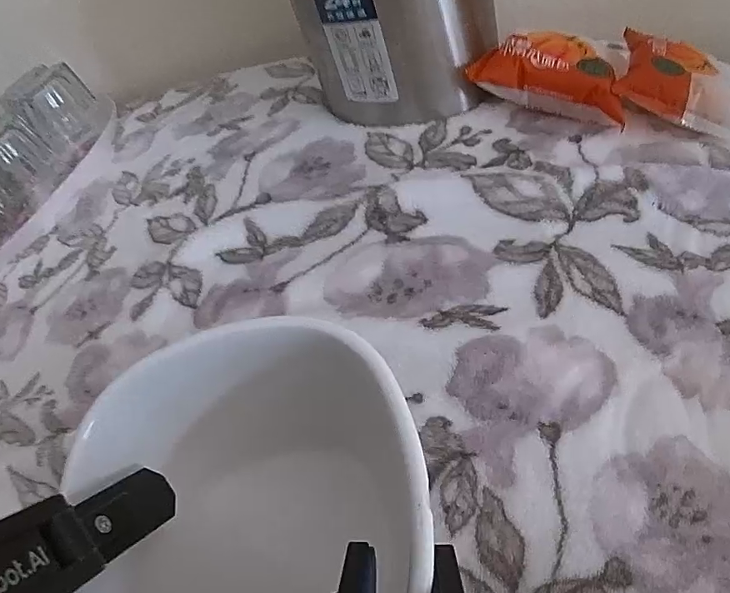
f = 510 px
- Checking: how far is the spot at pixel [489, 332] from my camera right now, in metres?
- approx. 0.210 m
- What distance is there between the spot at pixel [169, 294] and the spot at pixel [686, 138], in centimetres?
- approx. 31.5 cm
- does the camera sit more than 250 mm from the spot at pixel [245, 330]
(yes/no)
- no
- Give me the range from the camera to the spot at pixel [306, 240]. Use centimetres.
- approx. 27.2 cm
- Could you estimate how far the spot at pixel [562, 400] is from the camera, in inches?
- approx. 7.3 in
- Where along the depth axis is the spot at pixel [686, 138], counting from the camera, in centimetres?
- approx. 25.7 cm
